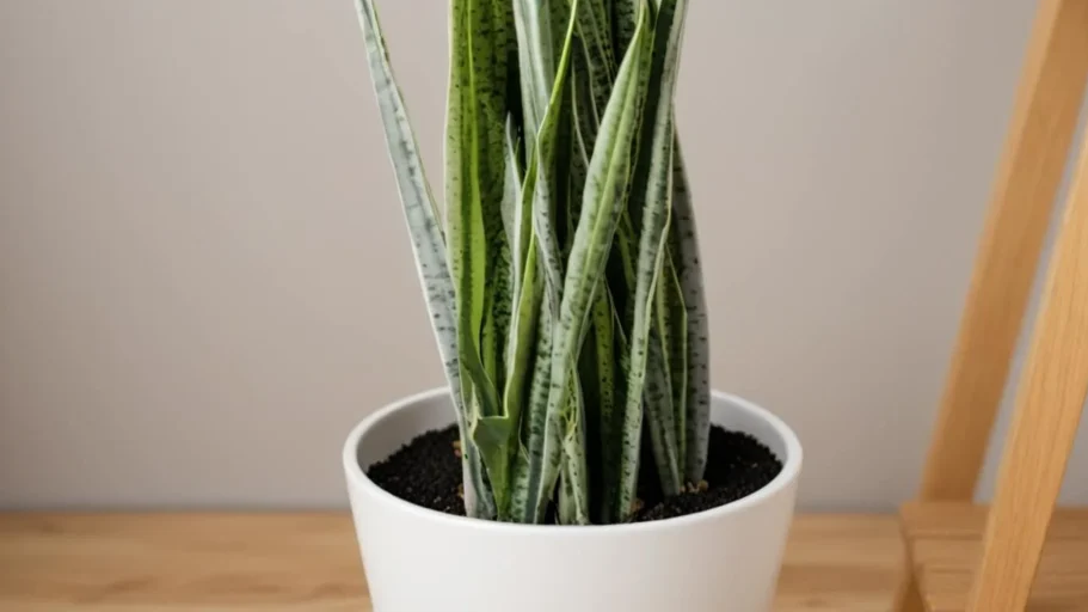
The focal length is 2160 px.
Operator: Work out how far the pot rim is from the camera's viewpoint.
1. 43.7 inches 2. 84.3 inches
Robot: 1.
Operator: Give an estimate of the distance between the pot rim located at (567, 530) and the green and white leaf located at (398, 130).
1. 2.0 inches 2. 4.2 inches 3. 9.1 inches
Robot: 3.
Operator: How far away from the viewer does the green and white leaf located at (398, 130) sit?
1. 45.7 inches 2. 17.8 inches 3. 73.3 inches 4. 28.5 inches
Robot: 1.
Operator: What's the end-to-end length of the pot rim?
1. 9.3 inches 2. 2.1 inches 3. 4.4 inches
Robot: 1.
